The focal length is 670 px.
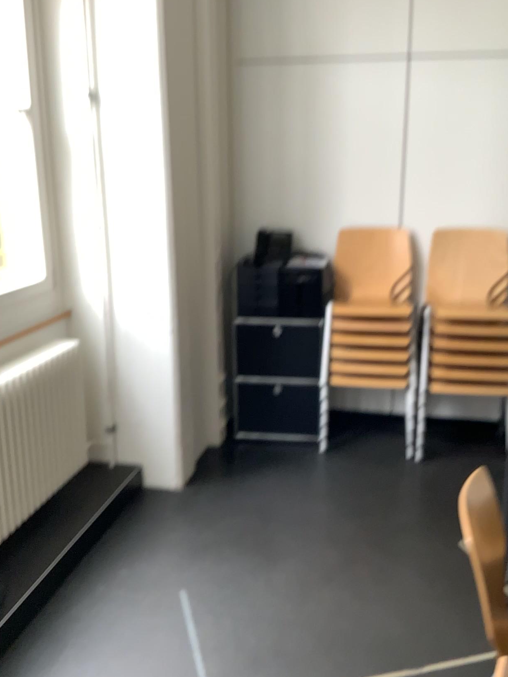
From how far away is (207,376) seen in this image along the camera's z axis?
3.61 m

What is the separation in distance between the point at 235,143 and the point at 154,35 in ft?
3.91

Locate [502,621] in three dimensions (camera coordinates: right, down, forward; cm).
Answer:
(61, 69, 165)

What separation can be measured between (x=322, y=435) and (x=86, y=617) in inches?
68.7

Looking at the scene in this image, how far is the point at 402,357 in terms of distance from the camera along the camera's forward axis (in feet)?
11.6

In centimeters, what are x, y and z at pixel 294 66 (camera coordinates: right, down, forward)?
(23, -155, 376)

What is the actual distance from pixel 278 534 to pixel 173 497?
1.97 feet

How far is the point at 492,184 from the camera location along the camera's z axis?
12.1 ft

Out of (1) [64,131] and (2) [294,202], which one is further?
(2) [294,202]

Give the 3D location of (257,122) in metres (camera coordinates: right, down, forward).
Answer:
(0.02, -1.27, 3.90)

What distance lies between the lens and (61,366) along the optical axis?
2.86 m

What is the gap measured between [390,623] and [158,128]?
7.22 feet

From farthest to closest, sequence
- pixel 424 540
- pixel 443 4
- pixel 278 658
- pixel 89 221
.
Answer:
pixel 443 4, pixel 89 221, pixel 424 540, pixel 278 658

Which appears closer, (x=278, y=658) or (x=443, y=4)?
(x=278, y=658)

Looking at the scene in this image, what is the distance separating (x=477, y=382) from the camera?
3.63 meters

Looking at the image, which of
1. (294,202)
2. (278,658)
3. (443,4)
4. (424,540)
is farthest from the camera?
(294,202)

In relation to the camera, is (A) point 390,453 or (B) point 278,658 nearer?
(B) point 278,658

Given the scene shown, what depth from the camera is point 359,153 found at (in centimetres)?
380

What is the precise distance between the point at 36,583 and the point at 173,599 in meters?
0.49

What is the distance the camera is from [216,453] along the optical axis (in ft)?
12.1

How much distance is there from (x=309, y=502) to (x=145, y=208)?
5.12 ft

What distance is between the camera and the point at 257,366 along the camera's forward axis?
387 centimetres

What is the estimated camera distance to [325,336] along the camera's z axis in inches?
144
